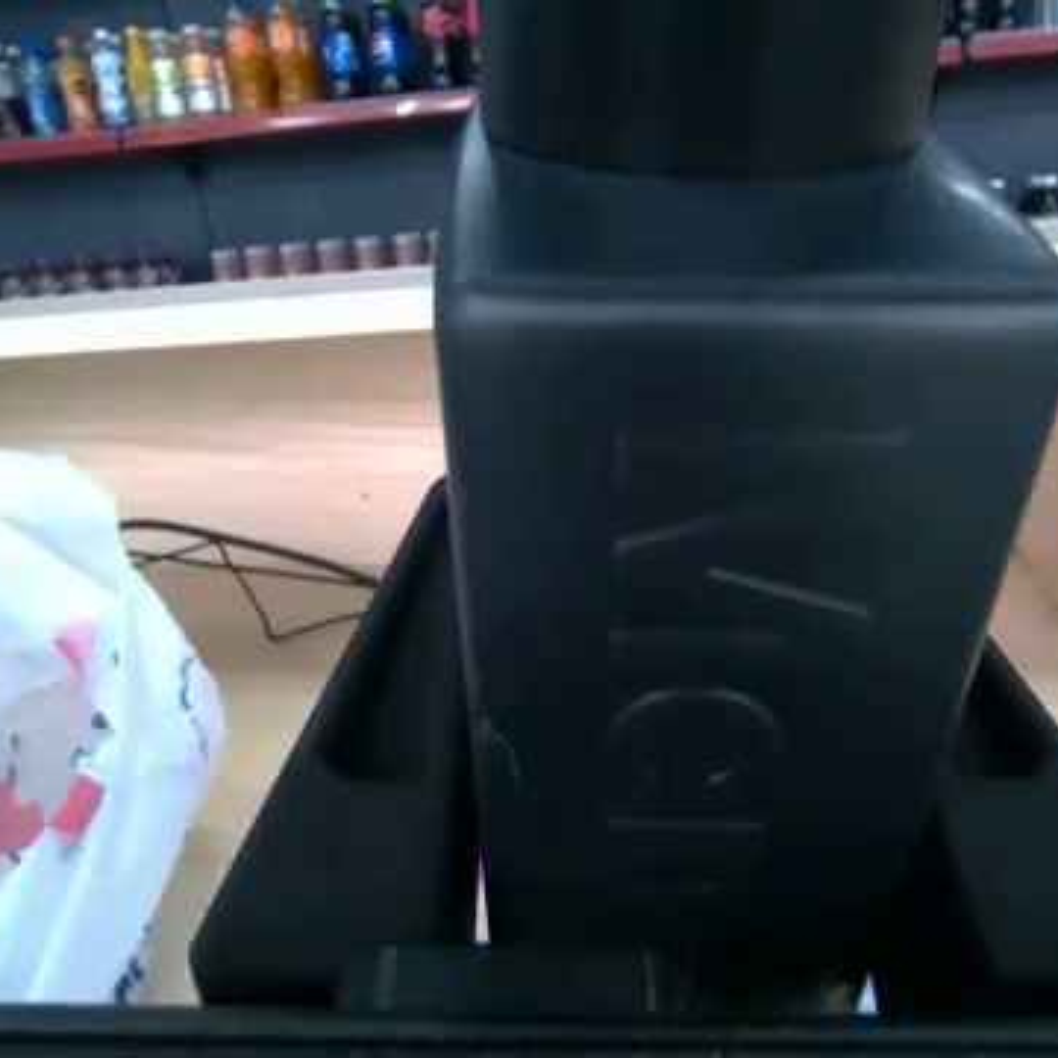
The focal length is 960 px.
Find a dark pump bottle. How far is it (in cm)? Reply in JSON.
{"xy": [756, 312], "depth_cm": 5.2}
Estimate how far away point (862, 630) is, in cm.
6.4
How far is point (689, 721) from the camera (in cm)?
6.8
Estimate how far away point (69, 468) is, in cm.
35.6
